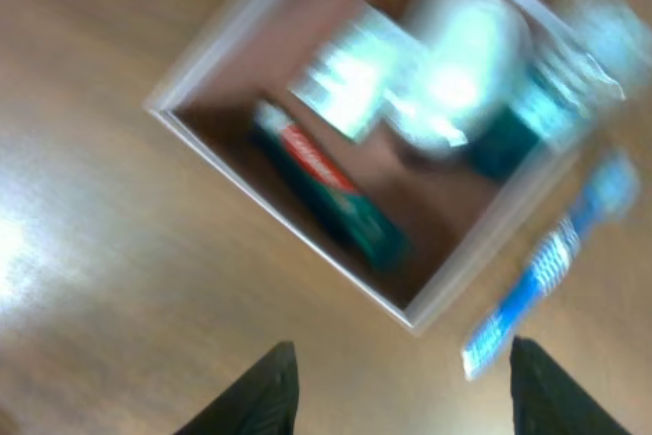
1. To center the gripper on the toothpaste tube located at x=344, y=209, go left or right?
left
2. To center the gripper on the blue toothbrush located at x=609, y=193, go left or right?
right
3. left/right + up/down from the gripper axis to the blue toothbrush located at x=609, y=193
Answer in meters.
right by 0.163m, down by 0.067m
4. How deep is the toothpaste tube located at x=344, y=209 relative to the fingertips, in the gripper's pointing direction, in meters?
~0.220m
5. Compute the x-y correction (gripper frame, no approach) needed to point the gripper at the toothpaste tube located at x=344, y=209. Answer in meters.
left by 0.037m, down by 0.069m
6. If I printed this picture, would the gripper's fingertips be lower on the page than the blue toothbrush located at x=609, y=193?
yes
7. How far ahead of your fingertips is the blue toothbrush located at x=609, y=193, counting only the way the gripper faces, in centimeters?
~24.4cm
